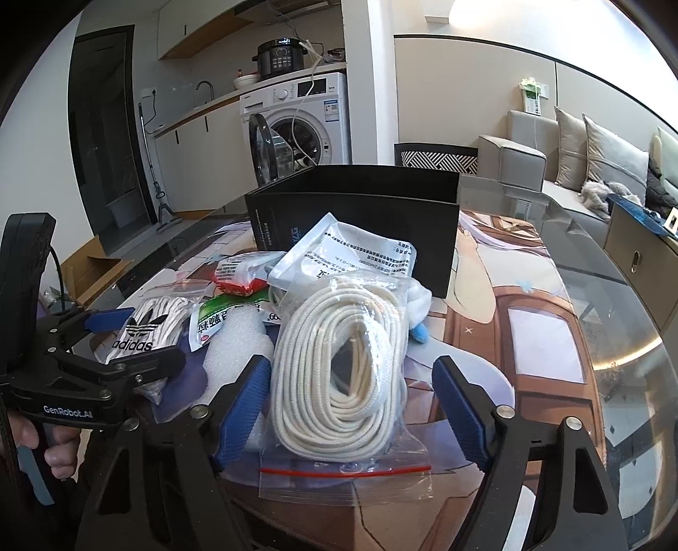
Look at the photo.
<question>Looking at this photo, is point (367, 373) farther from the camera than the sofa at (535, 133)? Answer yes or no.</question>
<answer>No</answer>
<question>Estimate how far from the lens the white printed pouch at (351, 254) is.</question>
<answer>15.8 centimeters</answer>
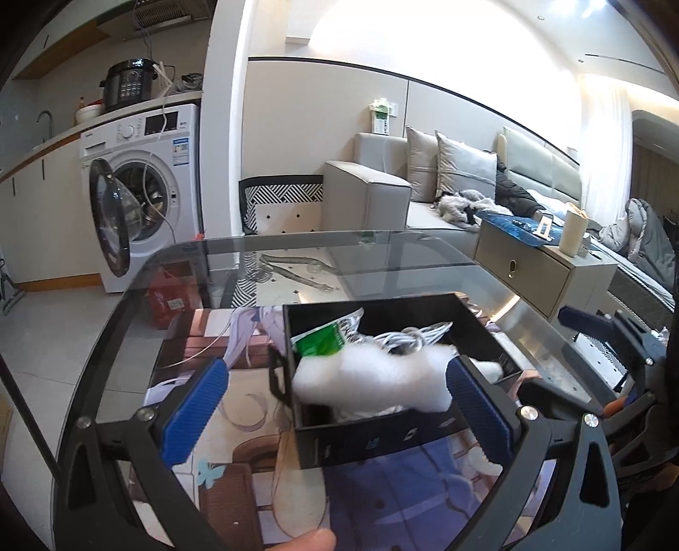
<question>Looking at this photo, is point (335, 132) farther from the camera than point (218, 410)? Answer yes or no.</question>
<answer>Yes</answer>
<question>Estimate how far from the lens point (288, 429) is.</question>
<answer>18.9 centimeters</answer>
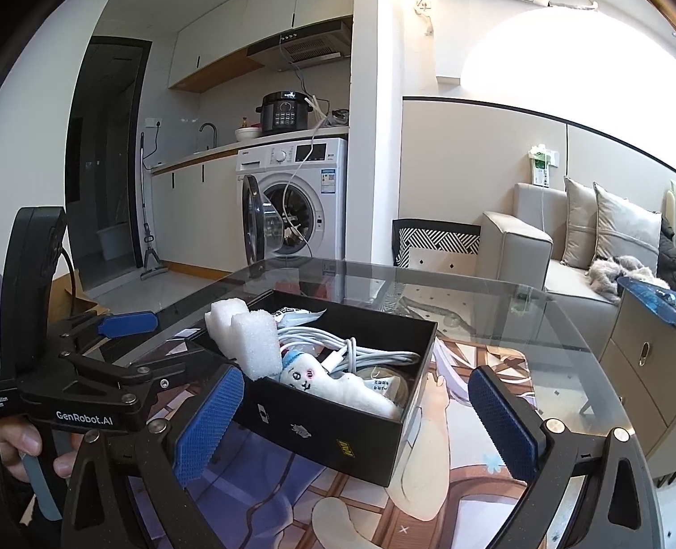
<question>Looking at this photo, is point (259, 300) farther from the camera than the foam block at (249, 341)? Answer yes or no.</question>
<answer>Yes</answer>
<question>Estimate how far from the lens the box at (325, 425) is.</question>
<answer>14.3 centimeters</answer>
